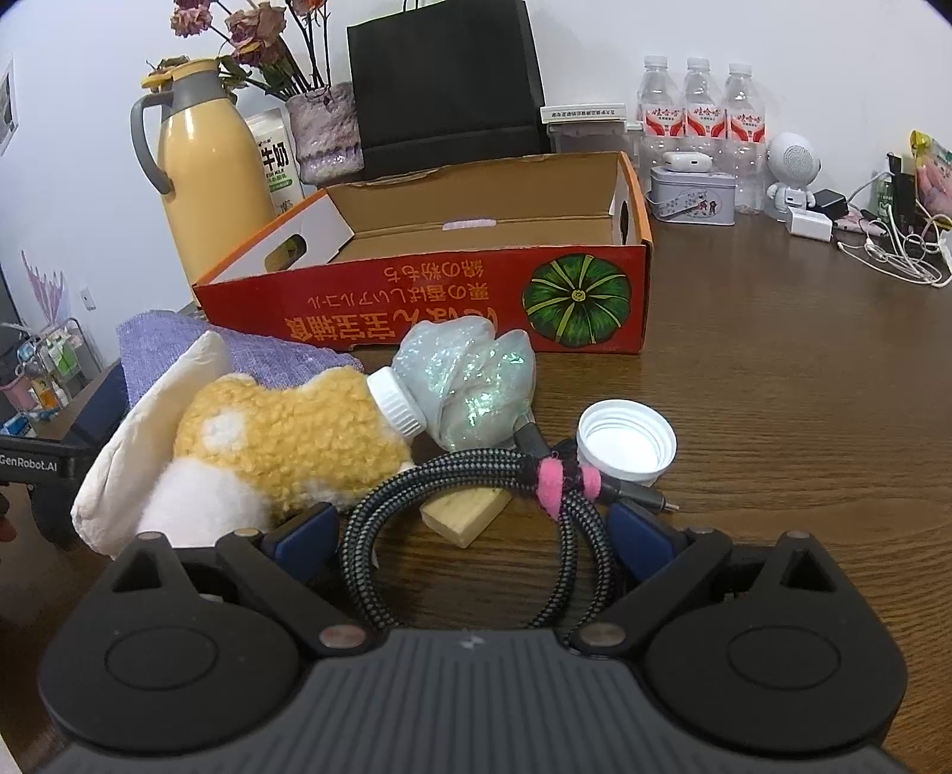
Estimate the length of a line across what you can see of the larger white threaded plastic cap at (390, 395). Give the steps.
Physical span ~ 2.9 cm
Opposite edges: (374, 372), (417, 434)
Apparent span = sqrt((417 - 374)**2 + (434 - 372)**2) = 75 px
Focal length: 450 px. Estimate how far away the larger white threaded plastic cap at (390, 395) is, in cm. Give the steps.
Distance from the camera = focal length * physical span / apparent span = 450 * 2.9 / 75 = 17.4 cm
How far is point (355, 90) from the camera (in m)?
0.49
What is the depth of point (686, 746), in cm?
3.3
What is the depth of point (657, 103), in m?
0.46
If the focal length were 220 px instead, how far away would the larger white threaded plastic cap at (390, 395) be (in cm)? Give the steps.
Distance from the camera = focal length * physical span / apparent span = 220 * 2.9 / 75 = 8.5 cm
